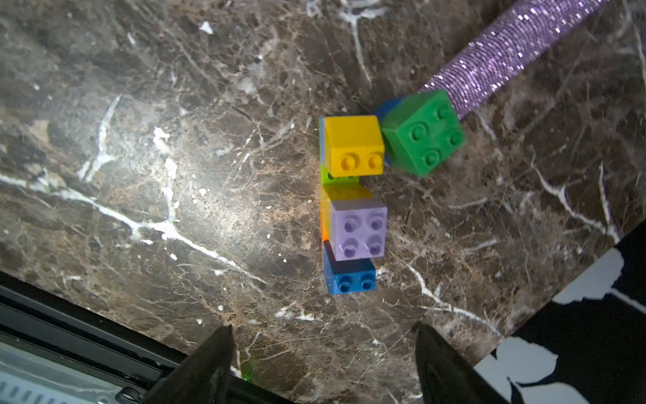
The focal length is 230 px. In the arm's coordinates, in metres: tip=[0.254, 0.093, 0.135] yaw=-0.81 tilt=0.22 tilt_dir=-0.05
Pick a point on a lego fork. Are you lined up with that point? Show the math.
Lego fork: pixel (356, 216)
Going straight down, the gripper lands at: (300, 220)
Offset right in the image ~ 0.029 m
Offset up in the image ~ 0.032 m
Image right, in the arm's axes = (cos(yaw), sin(yaw)) = (cos(-0.81), sin(-0.81)) = (0.689, -0.724)
Image up, in the arm's axes = (-sin(yaw), cos(yaw)) = (0.724, 0.689)
Move = offset right * image right + offset up * image up = 0.029 * (0.689, -0.724) + 0.032 * (0.724, 0.689) = (0.043, 0.001) m
New position = tip + move = (0.254, 0.093) + (0.043, 0.001) = (0.297, 0.094) m
Distance to move = sqrt(0.043**2 + 0.001**2) = 0.043 m
Lined up (within 0.02 m)? 0.043 >= 0.02, so no
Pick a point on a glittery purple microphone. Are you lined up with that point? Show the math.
Glittery purple microphone: pixel (507, 55)
Going straight down, the gripper lands at: (300, 220)
Offset right in the image ~ 0.141 m
Offset up in the image ~ 0.124 m
Image right, in the arm's axes = (cos(yaw), sin(yaw)) = (cos(-0.81), sin(-0.81)) = (0.689, -0.724)
Image up, in the arm's axes = (-sin(yaw), cos(yaw)) = (0.724, 0.689)
Move = offset right * image right + offset up * image up = 0.141 * (0.689, -0.724) + 0.124 * (0.724, 0.689) = (0.187, -0.017) m
New position = tip + move = (0.254, 0.093) + (0.187, -0.017) = (0.441, 0.076) m
Distance to move = sqrt(0.187**2 + (-0.017)**2) = 0.188 m
Lined up (within 0.02 m)? 0.188 >= 0.02, so no
